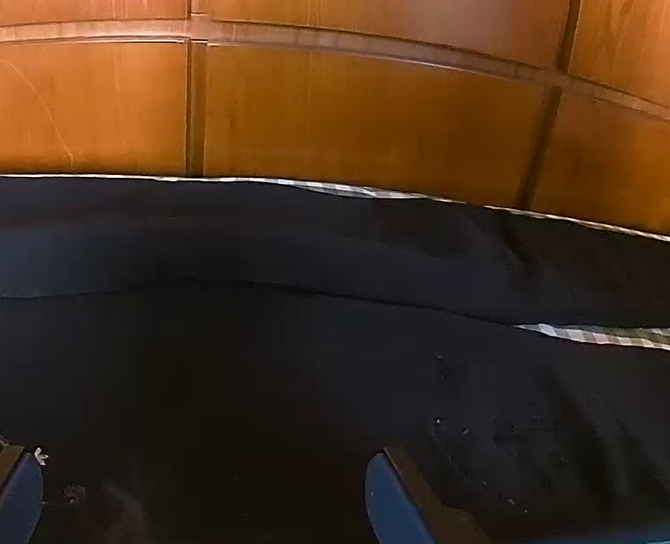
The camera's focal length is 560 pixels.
Work out how far the surface at [327, 257] is from the camera's viewpoint.
Answer:
Close to 381mm.
Tell me if the surface at [613, 417] is farther away than the surface at [614, 326]. Reply YES or NO.
Answer:
NO
Who is nearer to the camera, the surface at [557, 508] or the surface at [514, 391]?
Answer:
That would be the surface at [557, 508].
Please compute the straight-line distance between the surface at [614, 326] and the surface at [327, 257].
Answer:
Around 266mm, point to point.
